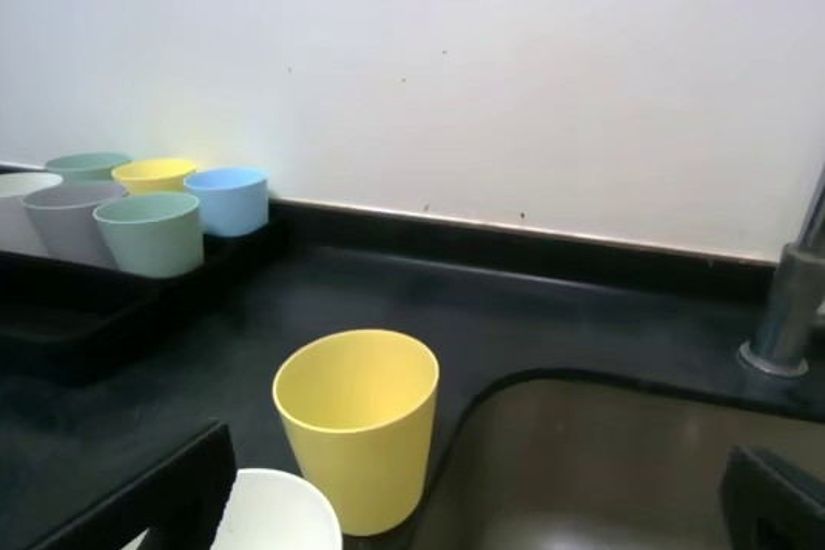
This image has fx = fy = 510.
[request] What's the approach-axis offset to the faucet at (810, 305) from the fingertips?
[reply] 0.233 metres.
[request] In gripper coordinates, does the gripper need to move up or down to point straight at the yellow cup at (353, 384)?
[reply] Down.
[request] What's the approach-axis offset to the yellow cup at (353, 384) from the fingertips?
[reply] 0.147 metres.
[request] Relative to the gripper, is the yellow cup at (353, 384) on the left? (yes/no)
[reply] Yes.
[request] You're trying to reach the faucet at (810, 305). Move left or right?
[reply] Right.
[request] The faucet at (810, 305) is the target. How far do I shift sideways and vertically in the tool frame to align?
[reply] Right by 0.229 metres, down by 0.108 metres.
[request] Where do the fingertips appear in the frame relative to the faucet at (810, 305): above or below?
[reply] Below.
